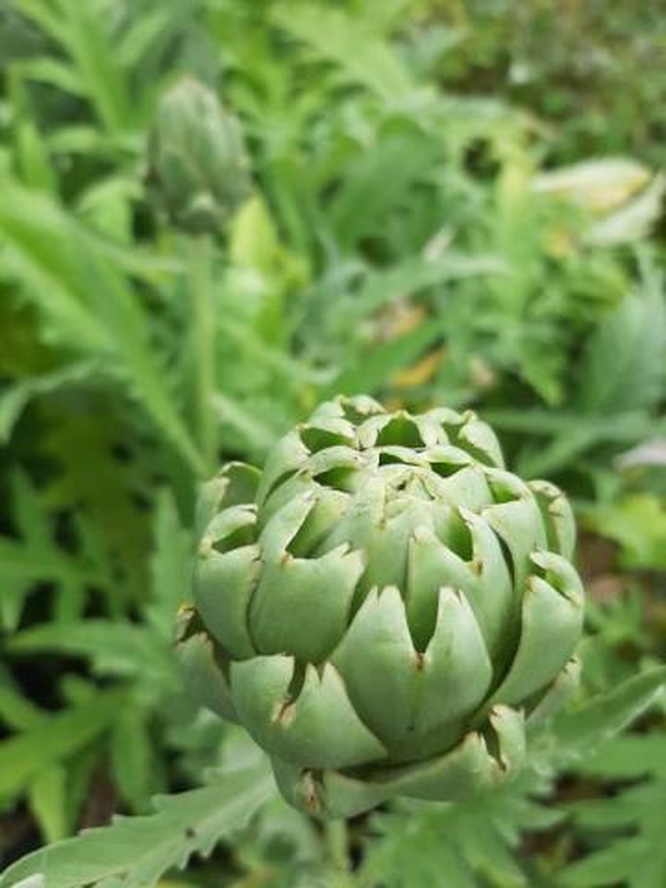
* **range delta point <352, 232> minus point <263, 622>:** 62.7 centimeters
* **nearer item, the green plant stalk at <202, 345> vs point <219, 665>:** Point <219, 665>
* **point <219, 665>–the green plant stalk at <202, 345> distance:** 33.5 centimeters
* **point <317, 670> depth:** 65.8 centimeters
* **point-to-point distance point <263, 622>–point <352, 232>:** 65.4 centimeters
